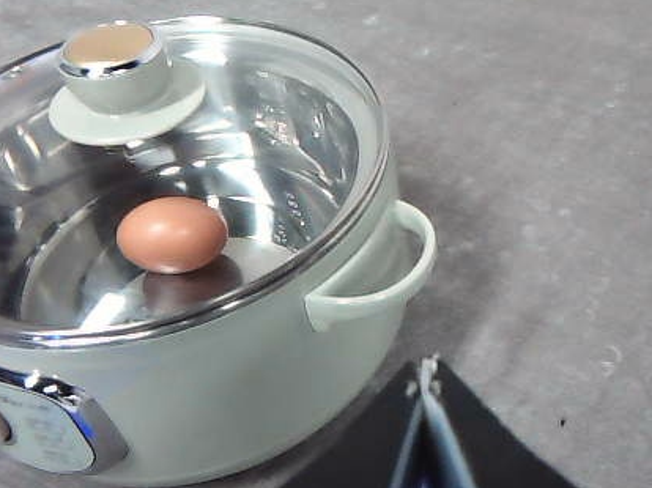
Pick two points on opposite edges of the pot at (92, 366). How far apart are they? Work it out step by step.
Real span ≈ 26.1 cm
Opposite edges: (170, 21), (177, 484)
Span in pixels = √((177 - 170)² + (484 - 21)²) = 463 px
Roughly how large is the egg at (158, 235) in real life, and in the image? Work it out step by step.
Real span ≈ 5.8 cm
Opposite edges: (117, 235), (227, 235)
Span in pixels = 227 - 117 = 110 px
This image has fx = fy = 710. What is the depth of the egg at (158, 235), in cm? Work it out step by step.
Distance = focal length × real span / span in pixels = 710 × 5.8 / 110 = 37.4 cm
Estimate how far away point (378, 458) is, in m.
0.091
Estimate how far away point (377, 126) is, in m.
0.366
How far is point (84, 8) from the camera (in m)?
0.744
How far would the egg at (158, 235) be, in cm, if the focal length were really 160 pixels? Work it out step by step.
Distance = focal length × real span / span in pixels = 160 × 5.8 / 110 = 8.4 cm
